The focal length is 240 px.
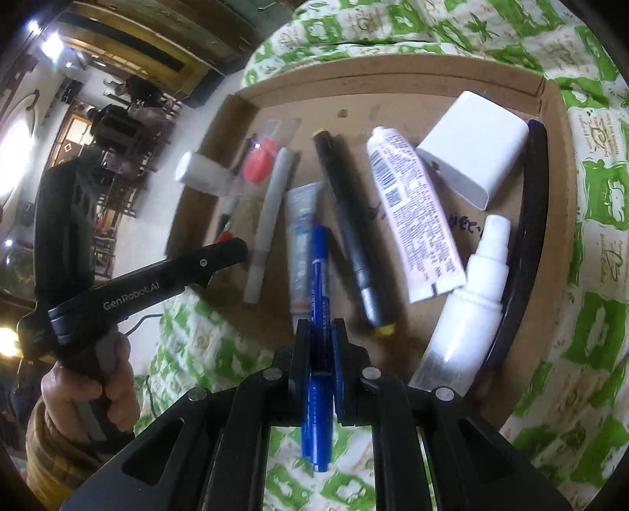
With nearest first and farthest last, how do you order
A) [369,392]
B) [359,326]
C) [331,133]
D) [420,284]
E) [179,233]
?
[369,392]
[420,284]
[359,326]
[331,133]
[179,233]

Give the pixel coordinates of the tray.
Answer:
[550, 220]

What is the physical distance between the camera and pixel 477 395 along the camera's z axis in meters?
0.09

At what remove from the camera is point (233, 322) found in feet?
0.63

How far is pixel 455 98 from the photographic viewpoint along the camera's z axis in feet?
0.38

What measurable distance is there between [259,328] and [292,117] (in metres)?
0.19

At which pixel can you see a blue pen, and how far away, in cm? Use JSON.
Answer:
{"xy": [319, 283], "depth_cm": 12.7}

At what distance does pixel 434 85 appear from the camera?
11.7 cm

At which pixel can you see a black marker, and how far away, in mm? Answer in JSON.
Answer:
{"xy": [348, 228], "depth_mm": 132}

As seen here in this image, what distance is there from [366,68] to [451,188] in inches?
4.35

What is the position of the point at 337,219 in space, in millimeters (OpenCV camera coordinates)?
(12, -28, 141)

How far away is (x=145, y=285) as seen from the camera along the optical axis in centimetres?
9.2

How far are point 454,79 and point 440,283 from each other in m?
0.13

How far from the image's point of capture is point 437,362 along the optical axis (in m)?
0.09

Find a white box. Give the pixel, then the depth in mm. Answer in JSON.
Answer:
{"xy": [471, 149], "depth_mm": 87}

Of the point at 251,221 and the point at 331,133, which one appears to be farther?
the point at 251,221

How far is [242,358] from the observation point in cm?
18.2

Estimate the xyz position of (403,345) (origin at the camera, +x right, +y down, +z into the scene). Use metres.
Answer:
(0.047, 0.042, 0.119)

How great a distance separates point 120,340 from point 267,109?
25.5 centimetres

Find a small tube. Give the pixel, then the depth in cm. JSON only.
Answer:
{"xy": [300, 240], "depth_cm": 15.4}

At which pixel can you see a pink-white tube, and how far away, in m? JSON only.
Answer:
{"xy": [413, 215], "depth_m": 0.113}

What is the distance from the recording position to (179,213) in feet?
0.72

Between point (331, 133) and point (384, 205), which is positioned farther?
point (331, 133)
